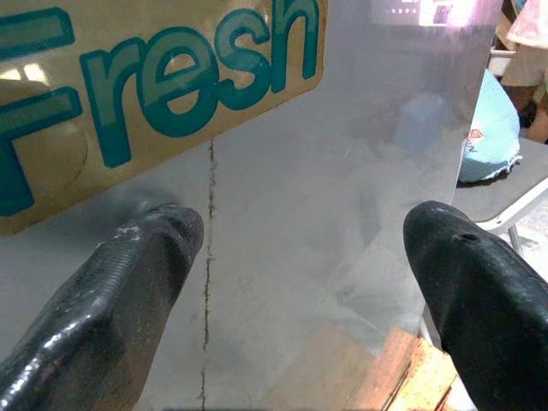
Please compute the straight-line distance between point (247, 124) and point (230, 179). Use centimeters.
Measured in 3D, the distance from point (247, 124) to point (230, 179) is 1.9 cm.
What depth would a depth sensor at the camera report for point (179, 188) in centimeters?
The depth of point (179, 188) is 9.9 cm.
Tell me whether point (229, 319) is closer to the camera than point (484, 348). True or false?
false
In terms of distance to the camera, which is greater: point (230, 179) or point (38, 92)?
Given point (230, 179) and point (38, 92), the farther one from the lens is point (230, 179).
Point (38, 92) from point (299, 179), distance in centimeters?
The vector from point (38, 92) to point (299, 179) has a length of 10.1 cm.
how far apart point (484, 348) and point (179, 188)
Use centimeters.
The actual distance between point (484, 348) and point (179, 188) is close to 8.2 cm.
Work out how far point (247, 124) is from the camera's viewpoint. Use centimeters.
Seen from the camera, point (247, 124) lies at a depth of 10.8 cm.
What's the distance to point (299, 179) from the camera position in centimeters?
Point (299, 179) sits 14.8 cm from the camera.
